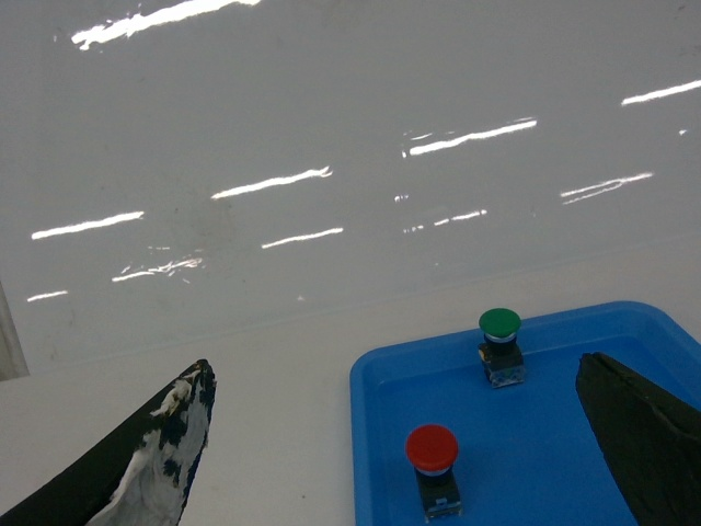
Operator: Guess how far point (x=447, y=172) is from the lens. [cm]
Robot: approx. 61.1 cm
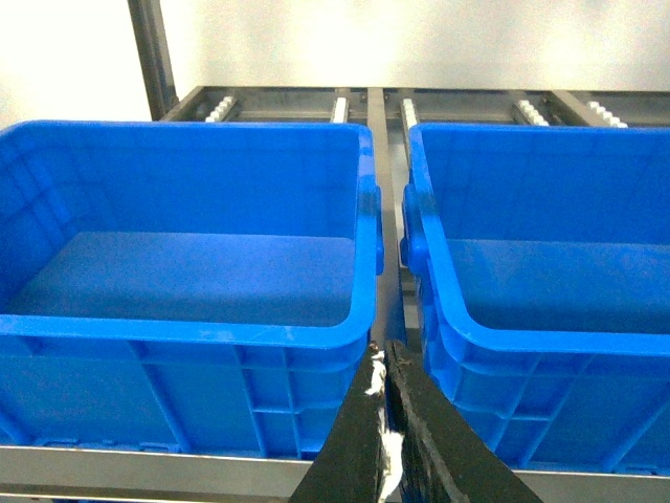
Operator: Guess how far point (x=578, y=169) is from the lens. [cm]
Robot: approx. 49.5 cm
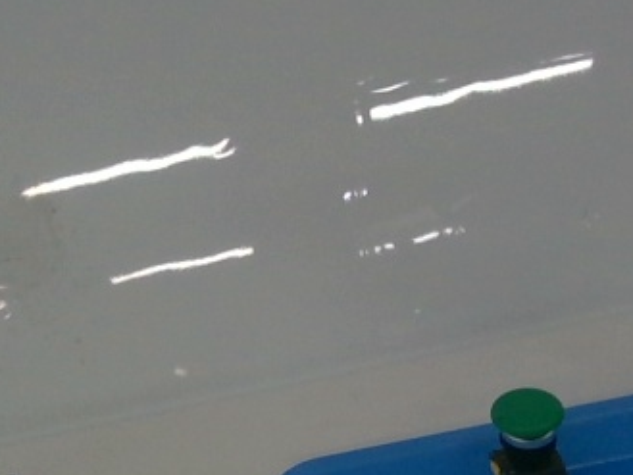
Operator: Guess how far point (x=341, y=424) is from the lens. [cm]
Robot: approx. 56.1 cm
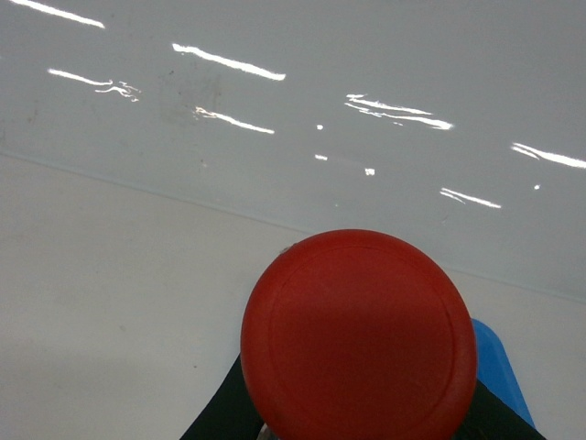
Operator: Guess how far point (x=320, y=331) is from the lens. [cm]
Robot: approx. 6.3 cm
